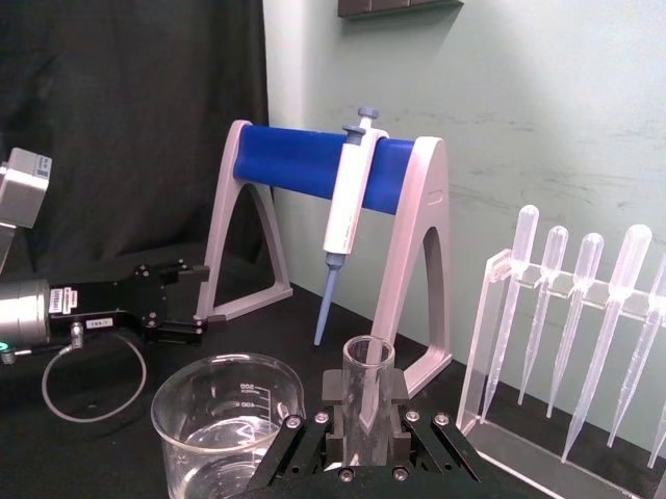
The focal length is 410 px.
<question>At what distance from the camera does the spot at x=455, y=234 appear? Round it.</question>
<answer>81 centimetres</answer>
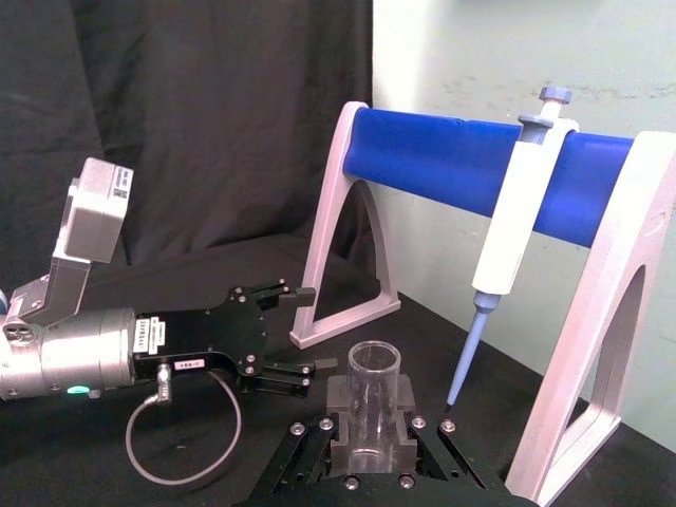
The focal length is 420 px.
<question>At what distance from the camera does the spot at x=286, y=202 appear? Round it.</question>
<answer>81 centimetres</answer>
